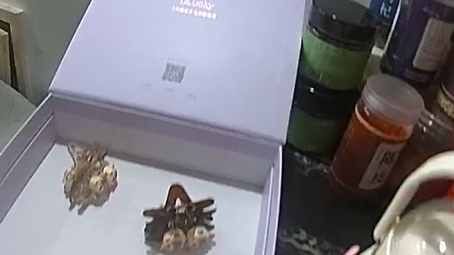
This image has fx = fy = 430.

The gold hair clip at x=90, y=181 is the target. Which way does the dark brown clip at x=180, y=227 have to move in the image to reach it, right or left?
Left.
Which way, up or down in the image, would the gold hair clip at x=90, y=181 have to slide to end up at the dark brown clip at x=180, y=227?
Down.
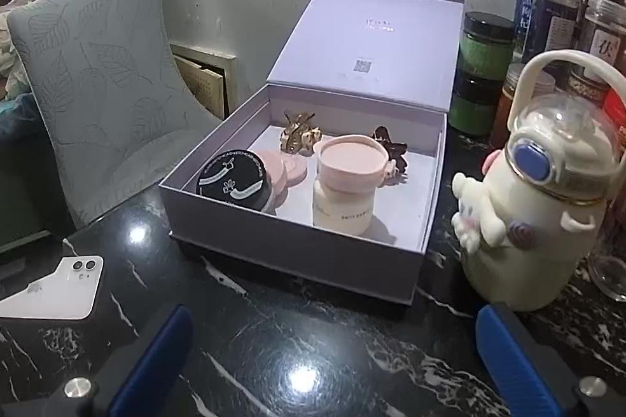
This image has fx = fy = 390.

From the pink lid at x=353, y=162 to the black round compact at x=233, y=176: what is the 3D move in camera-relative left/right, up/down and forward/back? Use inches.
4.1 inches left; 0.4 inches down; 0.8 inches forward.
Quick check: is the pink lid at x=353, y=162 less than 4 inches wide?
Yes.
